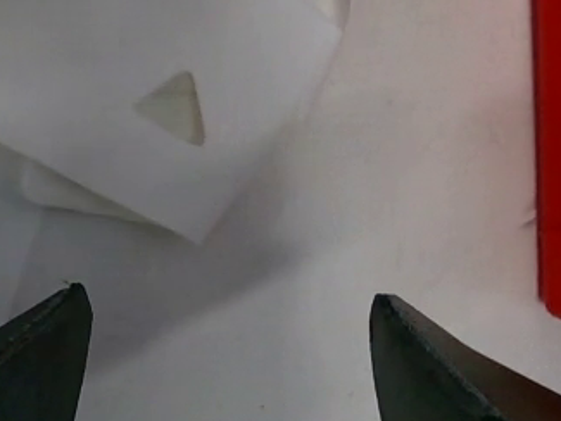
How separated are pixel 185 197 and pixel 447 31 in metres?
0.103

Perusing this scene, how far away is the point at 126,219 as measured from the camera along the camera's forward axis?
0.543ft

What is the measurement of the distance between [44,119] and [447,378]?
103 mm

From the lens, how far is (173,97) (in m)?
0.166

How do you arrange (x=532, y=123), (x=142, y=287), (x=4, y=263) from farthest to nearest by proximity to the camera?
1. (x=532, y=123)
2. (x=142, y=287)
3. (x=4, y=263)

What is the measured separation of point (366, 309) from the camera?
220mm

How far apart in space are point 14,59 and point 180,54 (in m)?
0.040

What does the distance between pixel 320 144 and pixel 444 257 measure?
2.80 inches

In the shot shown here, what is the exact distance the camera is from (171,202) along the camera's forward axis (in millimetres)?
172

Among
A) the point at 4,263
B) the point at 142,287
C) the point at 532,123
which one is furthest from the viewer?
the point at 532,123

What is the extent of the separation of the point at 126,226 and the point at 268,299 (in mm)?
50

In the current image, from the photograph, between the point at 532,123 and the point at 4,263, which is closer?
the point at 4,263

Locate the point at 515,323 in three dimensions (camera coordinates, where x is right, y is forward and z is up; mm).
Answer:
(93, 270, -45)

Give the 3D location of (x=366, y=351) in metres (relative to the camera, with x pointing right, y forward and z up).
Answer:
(0.028, 0.224, -0.047)

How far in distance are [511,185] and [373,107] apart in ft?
0.250

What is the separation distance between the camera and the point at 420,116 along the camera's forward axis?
0.711 feet

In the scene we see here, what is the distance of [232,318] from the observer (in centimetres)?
19.0

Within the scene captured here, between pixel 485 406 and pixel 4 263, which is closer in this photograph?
pixel 485 406

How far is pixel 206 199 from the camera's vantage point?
17.7 centimetres

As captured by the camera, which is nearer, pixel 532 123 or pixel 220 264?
pixel 220 264

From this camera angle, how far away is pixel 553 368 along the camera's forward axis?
0.960 feet

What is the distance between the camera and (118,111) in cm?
15.9

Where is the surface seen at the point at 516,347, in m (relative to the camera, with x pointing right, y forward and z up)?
(0.095, 0.274, -0.055)
